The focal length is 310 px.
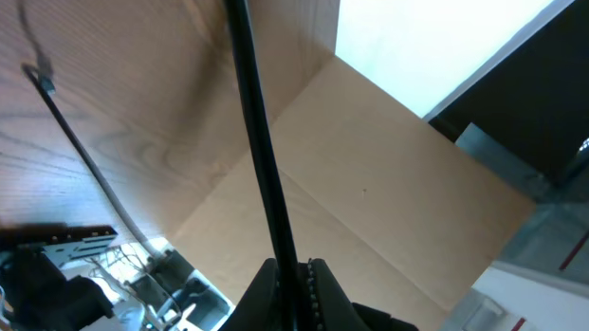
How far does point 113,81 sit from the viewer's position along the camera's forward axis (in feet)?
1.258

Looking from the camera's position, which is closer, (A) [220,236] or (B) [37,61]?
(B) [37,61]

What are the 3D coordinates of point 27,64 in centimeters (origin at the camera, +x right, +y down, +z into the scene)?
(-25.4, -9.6, 29.0)

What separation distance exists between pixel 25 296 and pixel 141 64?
0.335m

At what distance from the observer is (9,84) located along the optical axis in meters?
0.291

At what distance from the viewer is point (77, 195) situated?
477mm

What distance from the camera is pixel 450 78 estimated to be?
0.728 meters

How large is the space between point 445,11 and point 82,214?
2.476 feet

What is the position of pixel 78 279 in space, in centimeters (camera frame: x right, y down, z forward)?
(-30.3, 16.0, 42.8)

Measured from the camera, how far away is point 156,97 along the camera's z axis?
0.469 meters

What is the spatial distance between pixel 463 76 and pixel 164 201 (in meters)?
0.760

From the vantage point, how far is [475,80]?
2.290ft

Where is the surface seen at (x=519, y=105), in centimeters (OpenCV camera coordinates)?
(52.0, -13.8, 70.5)

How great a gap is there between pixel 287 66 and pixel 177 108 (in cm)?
35.3

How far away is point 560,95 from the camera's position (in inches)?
24.14

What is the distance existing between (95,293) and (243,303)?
0.462m

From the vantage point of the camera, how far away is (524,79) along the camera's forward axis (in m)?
0.625

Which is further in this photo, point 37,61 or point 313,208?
point 313,208

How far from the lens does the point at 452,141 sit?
0.944 metres

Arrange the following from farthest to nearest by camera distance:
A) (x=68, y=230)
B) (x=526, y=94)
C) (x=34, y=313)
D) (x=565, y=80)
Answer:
(x=526, y=94) > (x=565, y=80) > (x=68, y=230) > (x=34, y=313)

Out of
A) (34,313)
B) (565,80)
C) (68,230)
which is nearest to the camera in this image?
(34,313)

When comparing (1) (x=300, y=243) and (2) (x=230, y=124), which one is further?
(1) (x=300, y=243)

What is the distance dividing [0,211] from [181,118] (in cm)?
28.1
